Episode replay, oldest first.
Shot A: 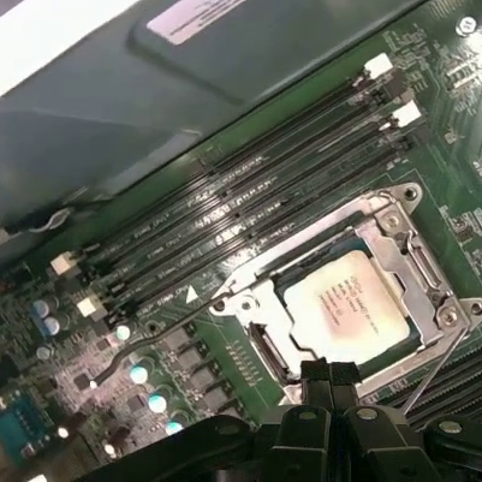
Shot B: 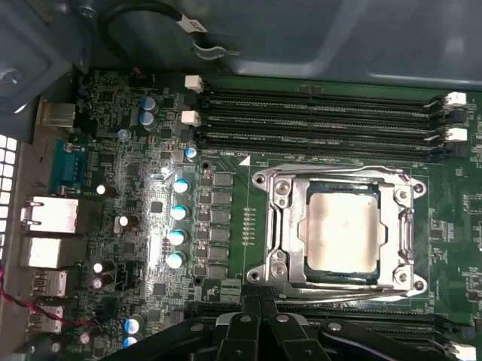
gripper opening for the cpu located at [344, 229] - 5 centimeters.
